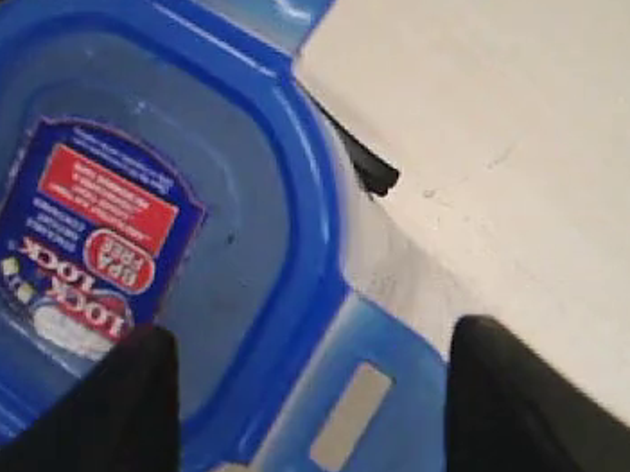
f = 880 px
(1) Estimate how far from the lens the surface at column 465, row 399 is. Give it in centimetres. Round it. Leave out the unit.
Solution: 11
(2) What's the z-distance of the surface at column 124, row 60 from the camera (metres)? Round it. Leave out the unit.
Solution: 0.15
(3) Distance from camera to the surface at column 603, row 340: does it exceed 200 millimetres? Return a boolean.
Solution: true
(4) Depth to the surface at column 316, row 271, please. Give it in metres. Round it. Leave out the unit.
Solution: 0.14
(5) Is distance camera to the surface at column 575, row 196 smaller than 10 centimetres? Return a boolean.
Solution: false
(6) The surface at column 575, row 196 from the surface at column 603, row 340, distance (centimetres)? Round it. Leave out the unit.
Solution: 5
